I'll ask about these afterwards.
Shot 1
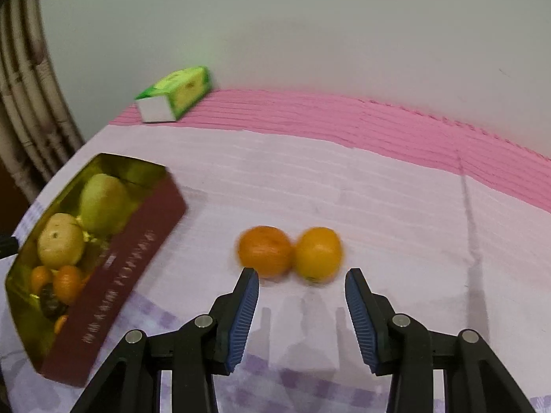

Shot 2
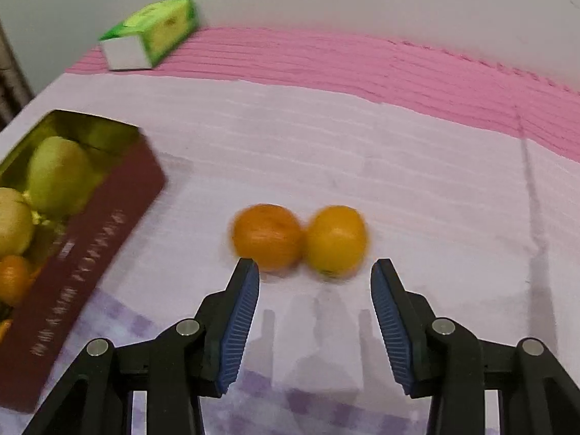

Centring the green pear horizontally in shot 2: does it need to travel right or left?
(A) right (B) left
(A) right
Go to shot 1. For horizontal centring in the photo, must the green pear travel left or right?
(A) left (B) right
(B) right
